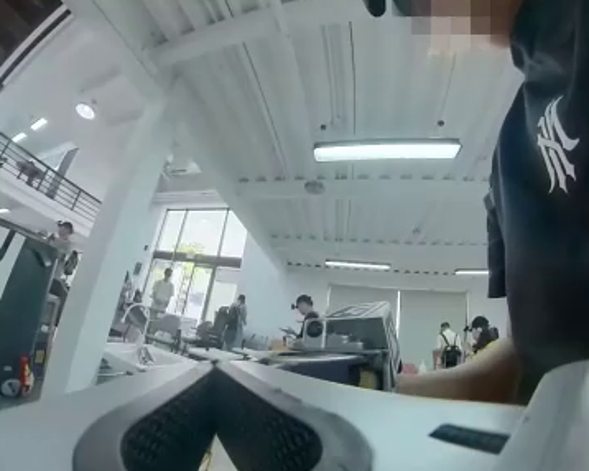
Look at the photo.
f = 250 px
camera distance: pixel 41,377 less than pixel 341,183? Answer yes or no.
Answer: Yes
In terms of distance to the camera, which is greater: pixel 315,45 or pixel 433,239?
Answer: Pixel 433,239 is the farther one.
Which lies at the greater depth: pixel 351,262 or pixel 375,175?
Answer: Probably pixel 351,262.
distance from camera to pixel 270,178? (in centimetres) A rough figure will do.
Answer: Depth: 304 cm.
